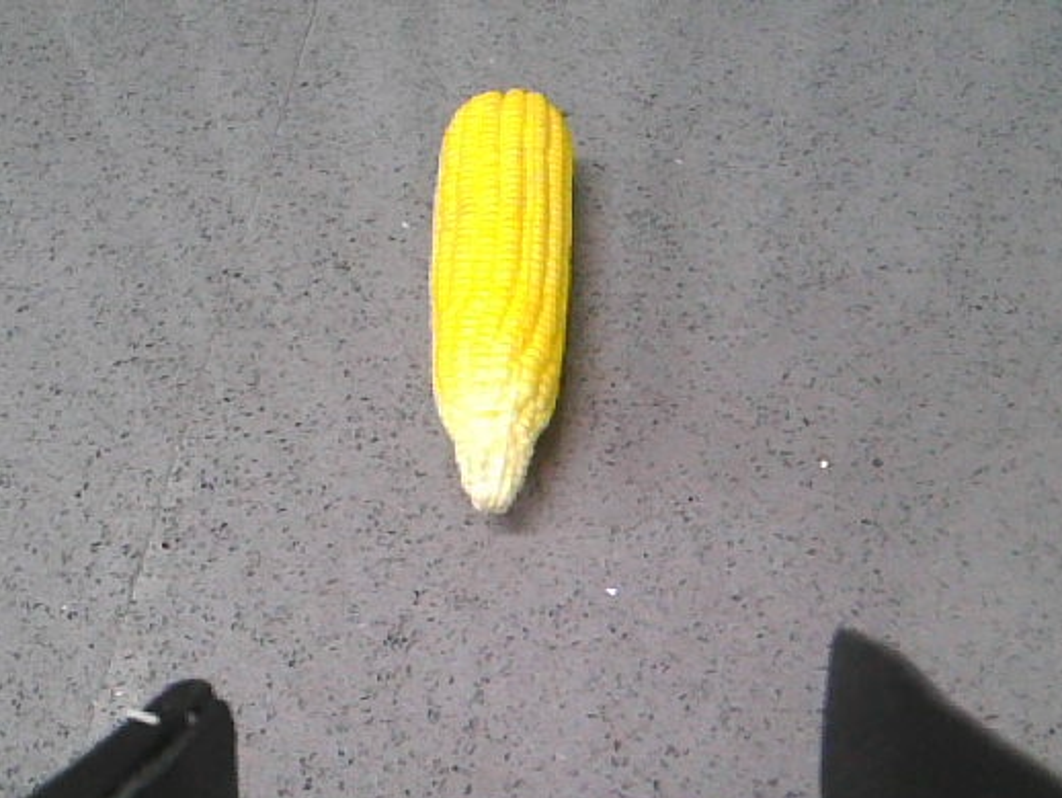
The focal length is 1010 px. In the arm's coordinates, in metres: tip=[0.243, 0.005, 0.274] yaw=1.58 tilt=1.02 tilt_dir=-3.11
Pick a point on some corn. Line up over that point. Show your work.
Corn: at (503, 224)
Going straight down, the gripper lands: below the image
Offset right in the image ≈ -0.012 m
Offset up in the image ≈ 0.230 m
Image right, in the arm's axes = (cos(yaw), sin(yaw)) = (cos(1.58), sin(1.58)) = (-0.009, 1.000)
Image up, in the arm's axes = (-sin(yaw), cos(yaw)) = (-1.000, -0.009)
Move = offset right × image right + offset up × image up = -0.012 × (-0.009, 1.000) + 0.230 × (-1.000, -0.009) = (-0.230, -0.014) m
New position = tip + move = (0.243, 0.005) + (-0.230, -0.014) = (0.013, -0.009) m
Length of the move = √((-0.230)² + (-0.014)²) = 0.230 m
Lined up already (within 0.02 m)? 0.230 ≥ 0.02, so no
